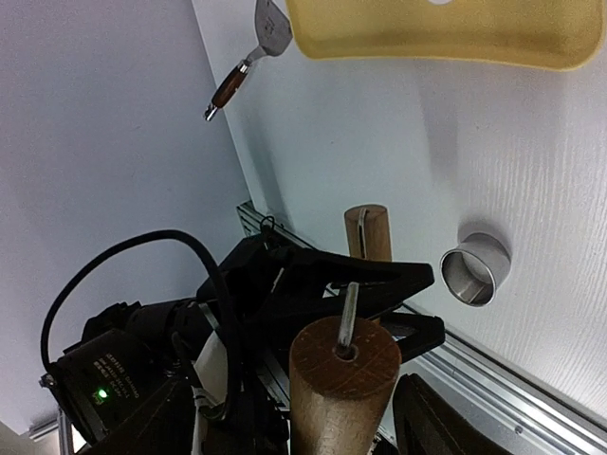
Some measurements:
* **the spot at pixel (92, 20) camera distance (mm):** 456
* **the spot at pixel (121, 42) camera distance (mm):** 506
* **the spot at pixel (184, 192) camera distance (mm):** 695
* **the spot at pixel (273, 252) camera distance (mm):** 187
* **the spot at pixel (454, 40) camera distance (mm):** 194
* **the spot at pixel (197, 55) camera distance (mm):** 598
